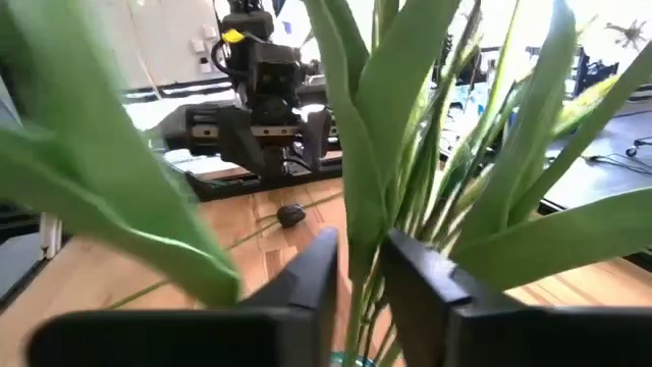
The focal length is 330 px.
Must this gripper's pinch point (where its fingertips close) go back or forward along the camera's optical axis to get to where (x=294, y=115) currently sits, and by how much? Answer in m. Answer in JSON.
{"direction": "forward", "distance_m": 0.260}

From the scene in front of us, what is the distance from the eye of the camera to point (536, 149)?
12.5 centimetres

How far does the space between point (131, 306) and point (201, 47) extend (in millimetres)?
2978

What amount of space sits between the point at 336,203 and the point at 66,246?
1.487 feet

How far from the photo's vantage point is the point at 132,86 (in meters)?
2.755

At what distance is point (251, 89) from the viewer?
370 mm

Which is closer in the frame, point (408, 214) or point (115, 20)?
point (408, 214)

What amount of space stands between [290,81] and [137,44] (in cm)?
294.6

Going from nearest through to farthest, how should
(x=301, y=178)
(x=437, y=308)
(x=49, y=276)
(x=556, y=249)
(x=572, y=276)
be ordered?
(x=437, y=308) → (x=556, y=249) → (x=572, y=276) → (x=49, y=276) → (x=301, y=178)

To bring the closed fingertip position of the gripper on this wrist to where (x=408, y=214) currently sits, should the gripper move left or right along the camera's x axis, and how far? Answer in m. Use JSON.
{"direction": "right", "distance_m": 0.021}

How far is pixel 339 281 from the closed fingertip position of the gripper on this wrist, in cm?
30.8

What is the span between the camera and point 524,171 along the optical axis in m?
0.133

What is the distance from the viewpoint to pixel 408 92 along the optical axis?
109 millimetres

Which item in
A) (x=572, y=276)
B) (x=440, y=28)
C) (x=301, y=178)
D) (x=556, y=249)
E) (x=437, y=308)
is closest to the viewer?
(x=437, y=308)

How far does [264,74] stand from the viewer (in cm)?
34.8

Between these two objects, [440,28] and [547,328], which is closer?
[547,328]

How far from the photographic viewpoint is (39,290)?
43.5 centimetres

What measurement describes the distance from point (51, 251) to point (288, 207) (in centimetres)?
37.4

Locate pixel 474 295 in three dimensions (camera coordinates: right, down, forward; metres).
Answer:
(0.027, 0.021, 0.063)

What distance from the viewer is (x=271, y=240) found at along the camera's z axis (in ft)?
1.654

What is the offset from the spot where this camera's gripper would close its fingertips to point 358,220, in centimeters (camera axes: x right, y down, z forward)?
(-0.1, -0.5, 1.6)

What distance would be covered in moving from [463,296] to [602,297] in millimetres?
391

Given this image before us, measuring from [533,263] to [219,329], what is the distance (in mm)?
131

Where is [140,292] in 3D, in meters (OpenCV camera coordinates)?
(-0.241, 0.135, 0.414)

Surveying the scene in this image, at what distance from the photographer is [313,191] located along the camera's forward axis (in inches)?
25.92

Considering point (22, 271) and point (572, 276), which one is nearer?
point (572, 276)

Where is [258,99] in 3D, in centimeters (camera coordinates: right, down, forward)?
(-8.1, -9.3, 36.3)
